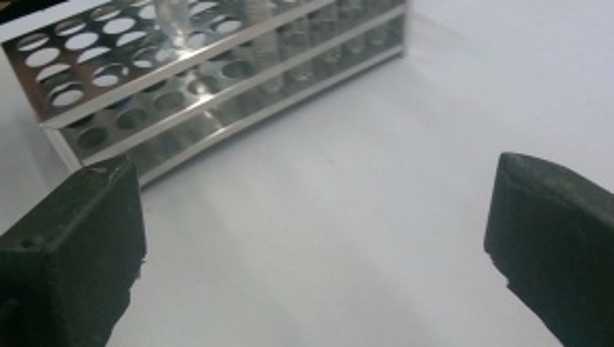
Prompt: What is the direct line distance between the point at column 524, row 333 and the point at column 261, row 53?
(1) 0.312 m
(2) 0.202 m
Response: (2)

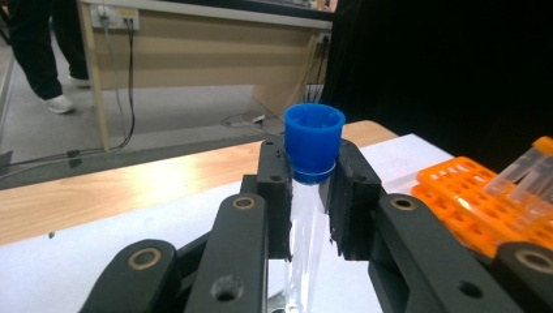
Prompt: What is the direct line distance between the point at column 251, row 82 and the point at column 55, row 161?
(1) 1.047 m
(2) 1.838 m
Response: (1)

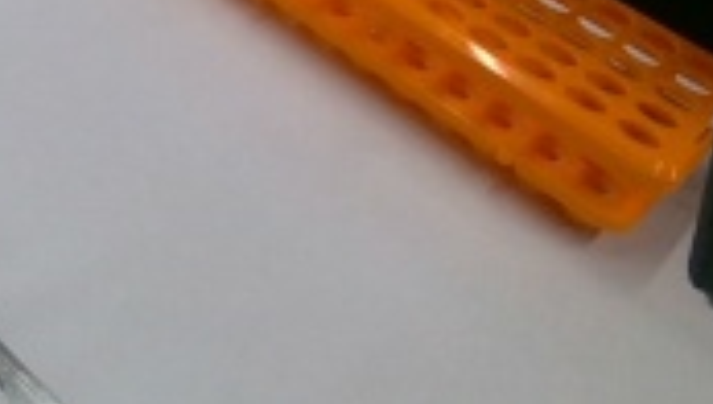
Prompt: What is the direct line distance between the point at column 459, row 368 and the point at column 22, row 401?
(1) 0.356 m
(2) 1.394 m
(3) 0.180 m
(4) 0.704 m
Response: (3)

